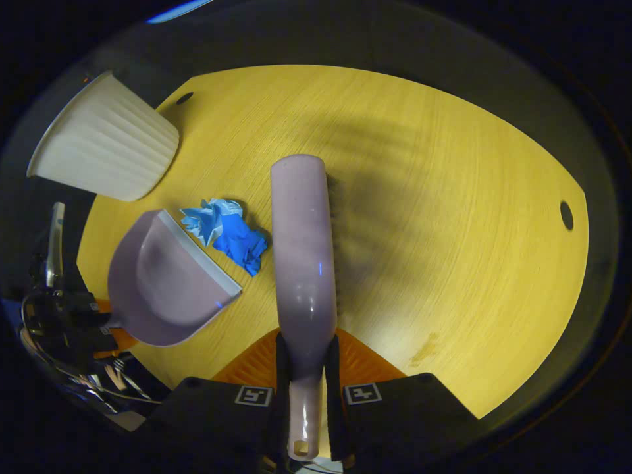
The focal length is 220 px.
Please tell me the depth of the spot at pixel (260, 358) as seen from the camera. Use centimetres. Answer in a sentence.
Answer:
The spot at pixel (260, 358) is at a depth of 9.3 cm.
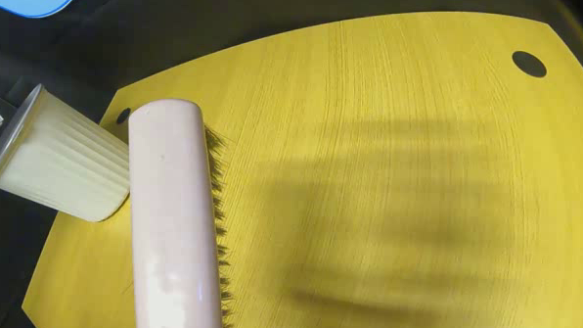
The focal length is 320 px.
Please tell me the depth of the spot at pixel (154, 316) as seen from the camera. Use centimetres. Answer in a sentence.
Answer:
The spot at pixel (154, 316) is at a depth of 9.0 cm.
